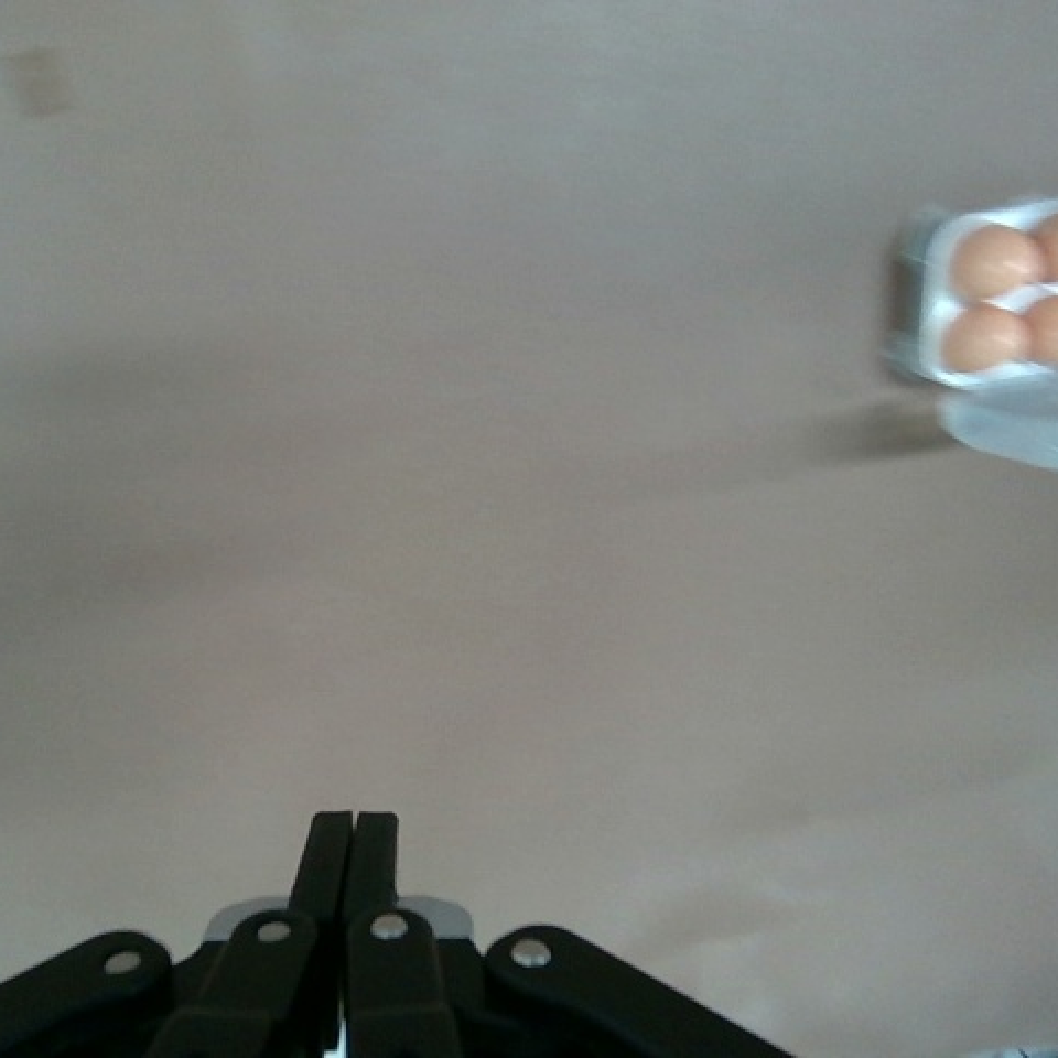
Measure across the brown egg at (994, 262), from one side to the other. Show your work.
True size ≈ 3.8 cm
Opposite edges: (983, 229), (1004, 291)
Size in the image = √((1004 − 983)² + (291 − 229)²) = 65 px
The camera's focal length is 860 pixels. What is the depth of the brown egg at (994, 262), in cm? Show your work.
Depth = focal length × true size / size in the image = 860 × 3.8 / 65 = 50.3 cm
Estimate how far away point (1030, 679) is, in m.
0.651
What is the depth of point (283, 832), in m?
0.627
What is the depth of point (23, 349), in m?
0.483
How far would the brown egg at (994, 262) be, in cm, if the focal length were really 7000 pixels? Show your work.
Depth = focal length × true size / size in the image = 7000 × 3.8 / 65 = 409.2 cm
